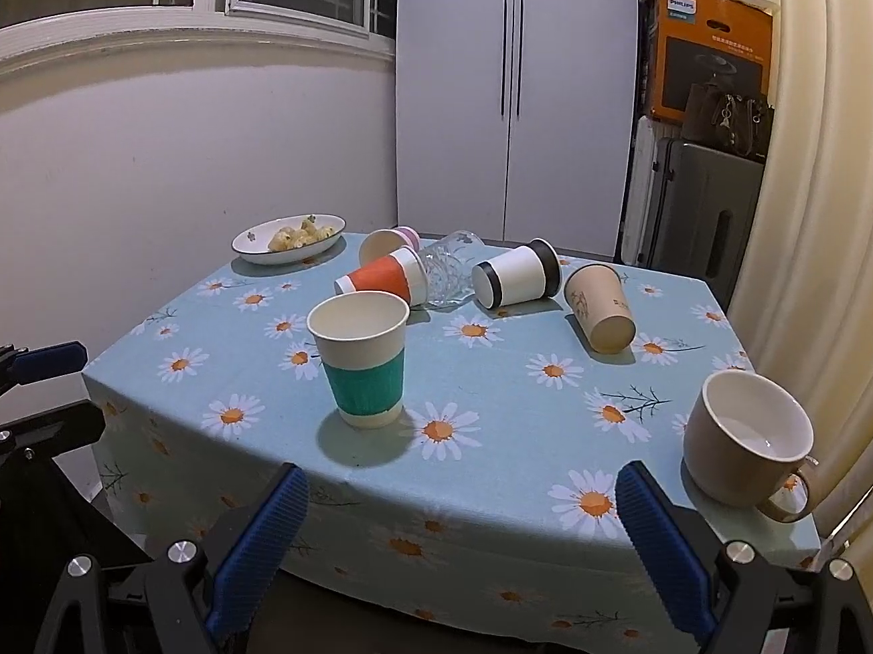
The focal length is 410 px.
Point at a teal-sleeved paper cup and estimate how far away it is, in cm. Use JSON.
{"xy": [361, 386], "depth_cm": 29.1}
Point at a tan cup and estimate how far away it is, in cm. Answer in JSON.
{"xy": [596, 299], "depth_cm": 40.5}
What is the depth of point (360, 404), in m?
0.30
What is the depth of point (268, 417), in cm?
32.6
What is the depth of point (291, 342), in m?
0.42
